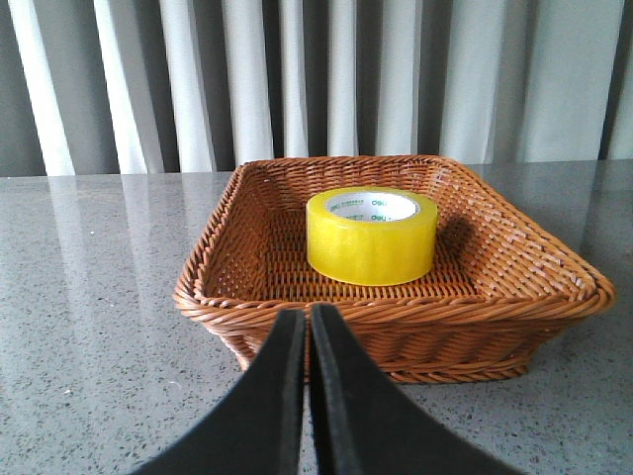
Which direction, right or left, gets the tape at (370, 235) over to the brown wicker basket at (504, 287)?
Right.

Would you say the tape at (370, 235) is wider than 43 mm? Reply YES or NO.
YES.

